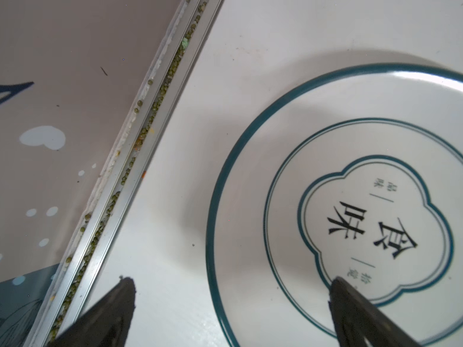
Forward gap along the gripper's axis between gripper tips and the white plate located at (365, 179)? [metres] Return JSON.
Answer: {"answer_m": 0.041}
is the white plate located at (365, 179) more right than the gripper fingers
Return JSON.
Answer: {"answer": true}
